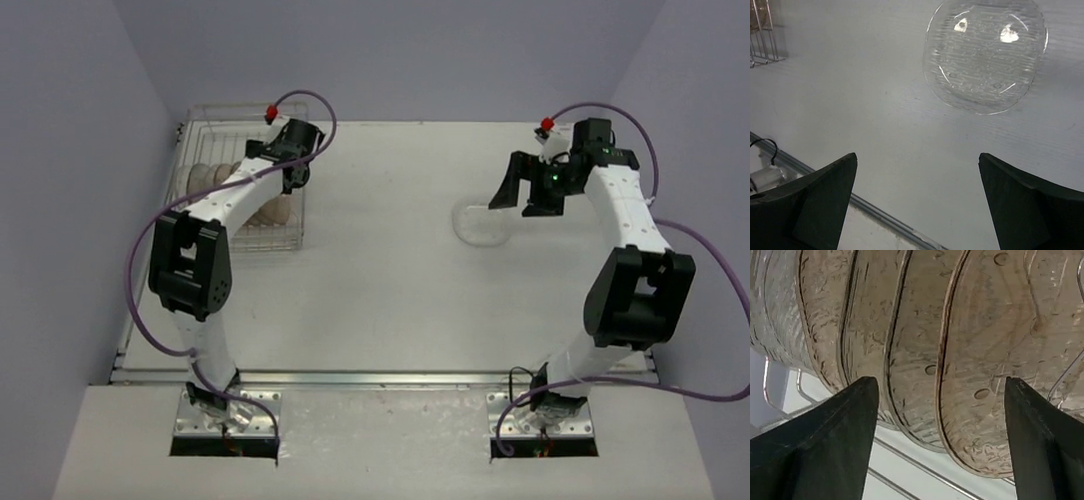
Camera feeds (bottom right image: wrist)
From the camera, how far is the spot at pixel <794, 428>? Measure in inches. -> 3.8
What is the distance between the spot at pixel <861, 362> and the spot at pixel <914, 479>, measured point to point? Measure in inches. -> 8.0
How far is the spot at pixel <864, 361> from the spot at pixel <1041, 347>? Measure in inches. -> 3.3
How far does the spot at pixel <850, 317> sit from the spot at pixel <841, 452>? Measure in inches. -> 3.2
please estimate depth for the spot at pixel <850, 317>
Measure in inches. -> 7.0
